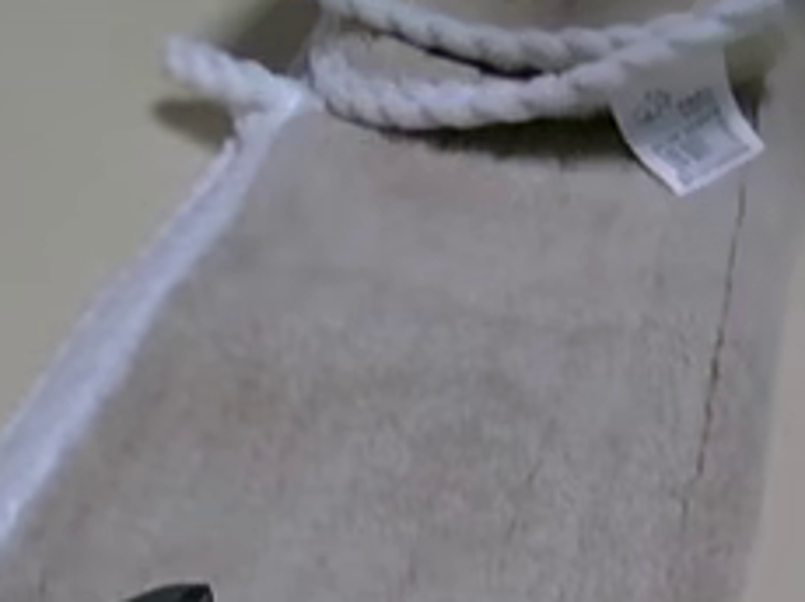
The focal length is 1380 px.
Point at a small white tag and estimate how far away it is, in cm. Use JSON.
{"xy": [677, 113], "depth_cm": 30.3}
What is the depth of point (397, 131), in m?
0.314
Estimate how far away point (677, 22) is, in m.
0.299
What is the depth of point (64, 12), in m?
0.375
